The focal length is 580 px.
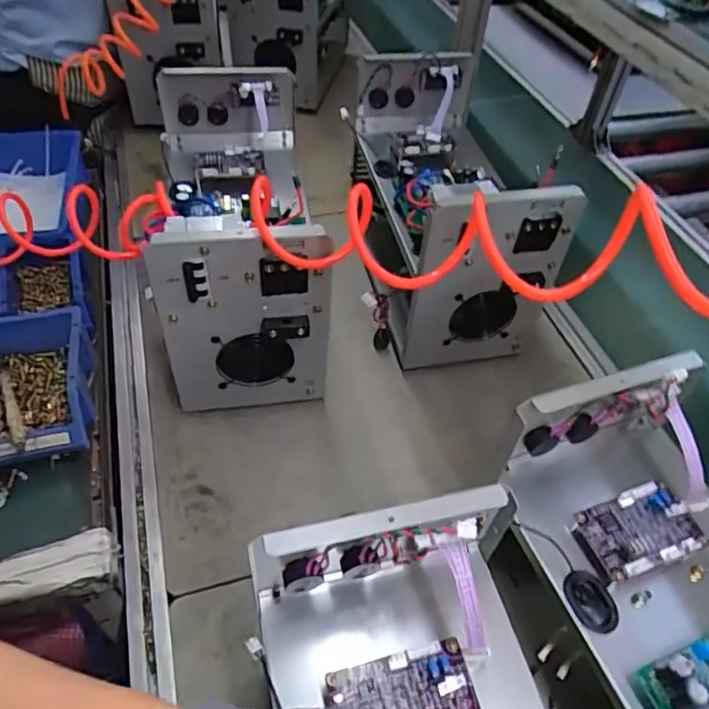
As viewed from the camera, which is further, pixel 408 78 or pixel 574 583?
pixel 408 78

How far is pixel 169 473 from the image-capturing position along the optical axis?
2.215ft

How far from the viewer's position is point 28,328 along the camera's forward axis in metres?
0.714

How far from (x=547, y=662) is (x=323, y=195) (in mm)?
802

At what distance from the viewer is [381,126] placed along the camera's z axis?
0.904 metres

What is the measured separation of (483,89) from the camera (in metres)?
1.178

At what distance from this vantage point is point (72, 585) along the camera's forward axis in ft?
1.878

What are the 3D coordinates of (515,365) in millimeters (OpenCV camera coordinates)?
(230, 15, 831)

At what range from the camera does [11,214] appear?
2.443ft

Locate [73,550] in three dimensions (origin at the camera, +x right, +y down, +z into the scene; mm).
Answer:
(-287, 200, 594)

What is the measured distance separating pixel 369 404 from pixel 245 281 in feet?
0.912

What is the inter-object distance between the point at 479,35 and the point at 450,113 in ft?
0.686

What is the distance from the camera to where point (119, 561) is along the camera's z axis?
624 mm

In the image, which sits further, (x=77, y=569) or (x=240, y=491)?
(x=240, y=491)

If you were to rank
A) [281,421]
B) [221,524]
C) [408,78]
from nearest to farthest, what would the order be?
[221,524]
[281,421]
[408,78]

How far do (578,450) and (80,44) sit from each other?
1041 millimetres

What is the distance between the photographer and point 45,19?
101.2 cm

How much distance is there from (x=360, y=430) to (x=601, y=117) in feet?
2.943

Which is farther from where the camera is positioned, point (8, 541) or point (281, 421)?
point (281, 421)

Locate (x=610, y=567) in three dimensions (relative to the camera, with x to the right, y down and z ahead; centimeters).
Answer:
(19.7, 16.4, 44.7)

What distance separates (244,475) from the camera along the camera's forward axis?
70.7 cm

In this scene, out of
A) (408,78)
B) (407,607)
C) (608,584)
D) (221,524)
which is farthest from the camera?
(408,78)

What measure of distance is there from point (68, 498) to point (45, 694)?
39.4cm
